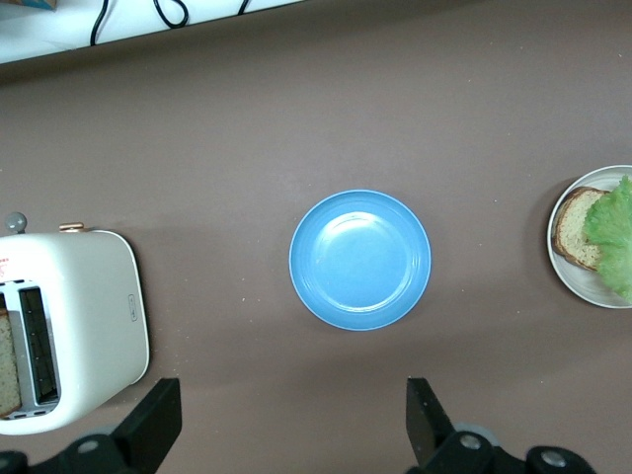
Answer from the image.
Using depth, how far is the bread slice at (571,244) from the white toaster at (71,298) (mm)? Roughly is fine. Number only.
=> 638
Compared to 400 mm, is the blue plate at (360,246) wider? True or false?
=> false
how far the green lettuce leaf at (608,217) from the blue plate at (360,246)
Answer in mm. Roughly is fine. Number only.
=> 332
I'm trying to tell which is farther from the camera, the green lettuce leaf or the white toaster.
=> green lettuce leaf
